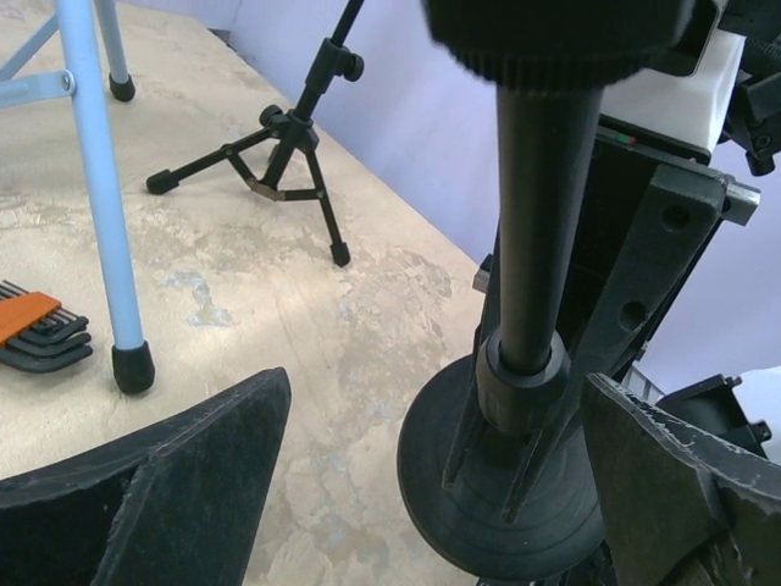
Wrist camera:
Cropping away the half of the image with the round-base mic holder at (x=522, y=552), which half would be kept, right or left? left
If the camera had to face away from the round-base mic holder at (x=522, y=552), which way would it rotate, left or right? left
